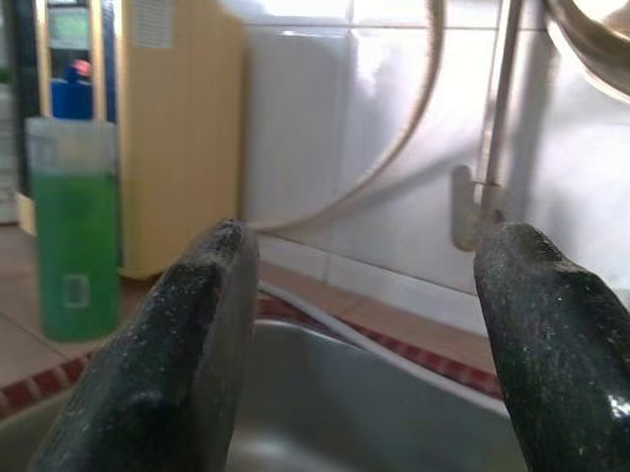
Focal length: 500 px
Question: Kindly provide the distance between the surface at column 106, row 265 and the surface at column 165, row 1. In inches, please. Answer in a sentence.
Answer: The distance separating the surface at column 106, row 265 and the surface at column 165, row 1 is roughly 9.3 in.

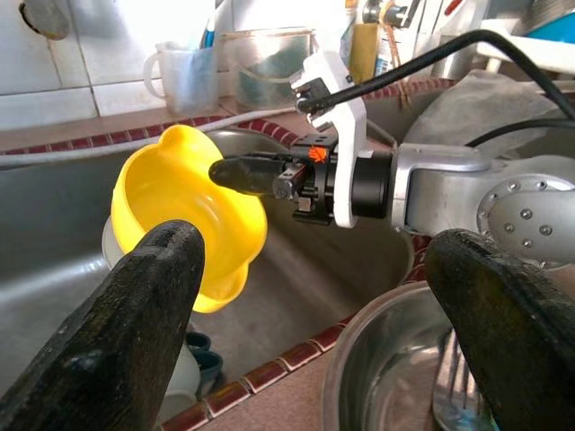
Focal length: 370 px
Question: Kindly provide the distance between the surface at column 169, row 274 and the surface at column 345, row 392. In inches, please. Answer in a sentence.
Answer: The distance separating the surface at column 169, row 274 and the surface at column 345, row 392 is roughly 3.8 in.

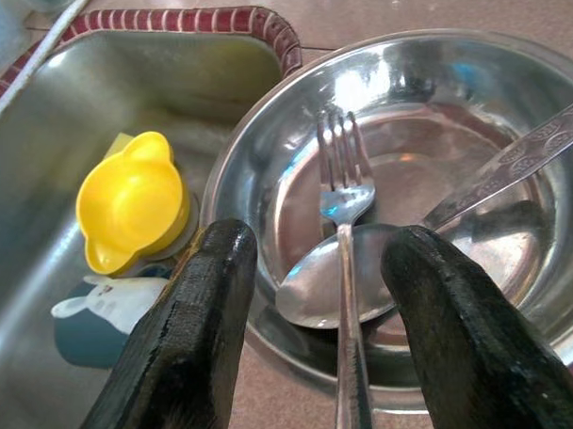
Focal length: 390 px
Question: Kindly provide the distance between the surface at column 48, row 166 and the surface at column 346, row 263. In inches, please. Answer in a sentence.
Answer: The distance separating the surface at column 48, row 166 and the surface at column 346, row 263 is roughly 16.0 in.

